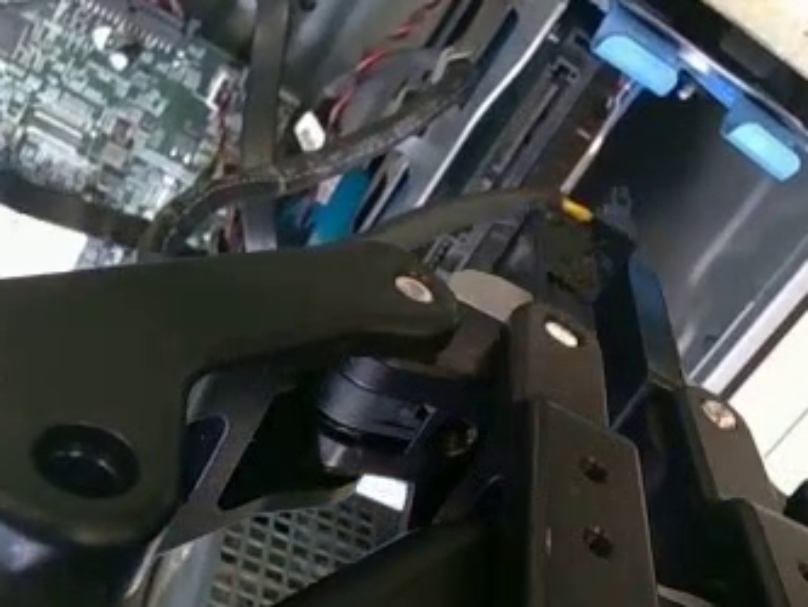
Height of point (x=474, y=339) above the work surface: 22.7 cm
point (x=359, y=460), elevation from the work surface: 23.9 cm
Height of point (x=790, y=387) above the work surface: 0.0 cm
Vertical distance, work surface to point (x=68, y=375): 25.9 cm
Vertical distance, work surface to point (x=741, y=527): 25.6 cm
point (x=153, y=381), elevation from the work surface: 25.7 cm
